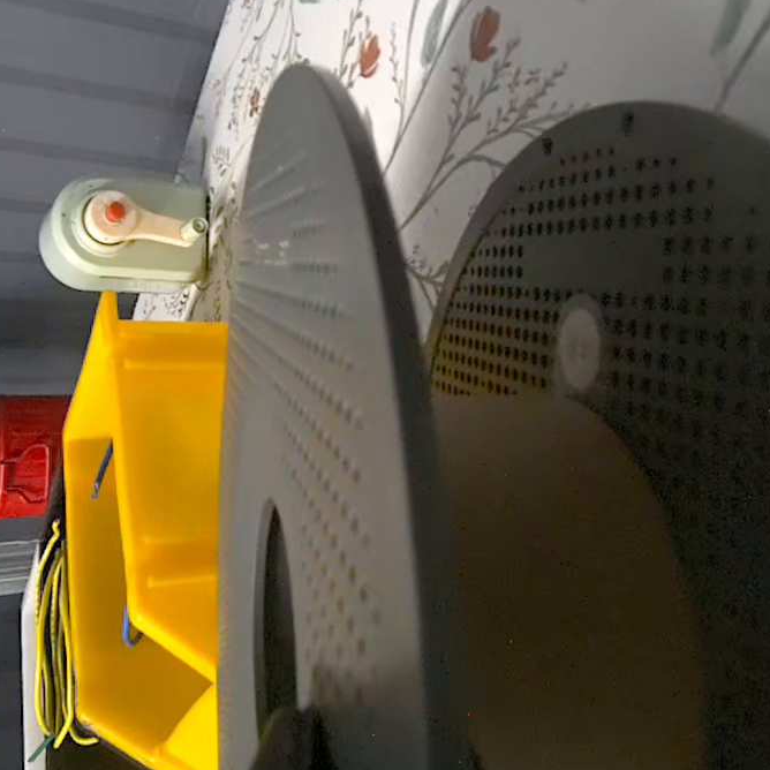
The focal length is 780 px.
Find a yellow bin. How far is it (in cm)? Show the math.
Pixel: (155, 369)
Opposite edges: (137, 760), (146, 323)
Size in pixels = √((146 − 137)² + (760 − 323)²) = 437 px
Physical size ≈ 18.3 cm
Depth = focal length × physical size / size in pixels = 780 × 18.3 / 437 = 32.7 cm
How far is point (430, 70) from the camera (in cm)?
26.2
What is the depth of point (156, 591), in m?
0.276
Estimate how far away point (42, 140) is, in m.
0.549
